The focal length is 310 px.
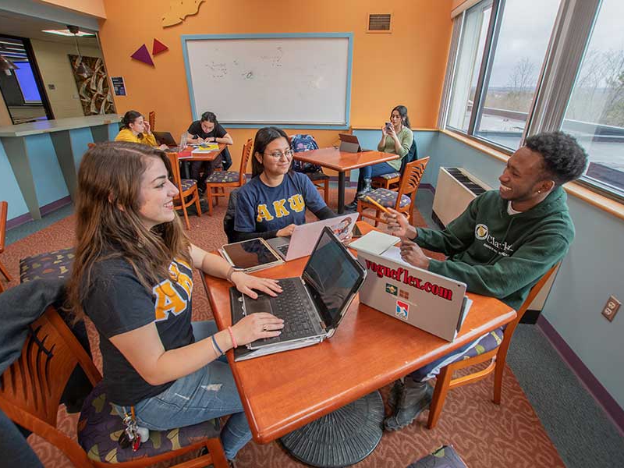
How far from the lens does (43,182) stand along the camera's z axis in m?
3.70

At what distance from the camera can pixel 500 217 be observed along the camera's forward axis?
1.30 metres

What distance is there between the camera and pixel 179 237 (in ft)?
3.46

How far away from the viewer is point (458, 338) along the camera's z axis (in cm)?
87

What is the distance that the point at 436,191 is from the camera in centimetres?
354

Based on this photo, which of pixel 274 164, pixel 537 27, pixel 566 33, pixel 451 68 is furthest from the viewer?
pixel 451 68

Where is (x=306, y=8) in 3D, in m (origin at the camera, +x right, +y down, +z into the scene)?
(-0.08, -3.12, 4.23)

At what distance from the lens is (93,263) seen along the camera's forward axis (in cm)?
74

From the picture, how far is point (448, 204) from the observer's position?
315 cm

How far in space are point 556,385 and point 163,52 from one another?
230 inches

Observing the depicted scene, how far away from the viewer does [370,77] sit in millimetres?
4541

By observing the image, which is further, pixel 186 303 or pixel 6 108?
pixel 6 108

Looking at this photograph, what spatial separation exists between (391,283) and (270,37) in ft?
15.3

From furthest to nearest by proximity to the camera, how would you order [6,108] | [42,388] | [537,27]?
[6,108]
[537,27]
[42,388]

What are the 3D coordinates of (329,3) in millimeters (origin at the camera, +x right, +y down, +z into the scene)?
(237, -3152, 4194)

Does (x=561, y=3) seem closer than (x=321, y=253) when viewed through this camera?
No

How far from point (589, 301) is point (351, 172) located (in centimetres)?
375

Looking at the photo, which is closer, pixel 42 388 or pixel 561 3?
pixel 42 388

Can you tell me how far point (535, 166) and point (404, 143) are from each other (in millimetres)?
2667

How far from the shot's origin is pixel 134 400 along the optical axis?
848 mm

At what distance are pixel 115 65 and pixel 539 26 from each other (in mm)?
5476

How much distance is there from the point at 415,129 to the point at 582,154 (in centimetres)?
369

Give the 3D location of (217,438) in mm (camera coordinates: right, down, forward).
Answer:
(-290, 625, 933)
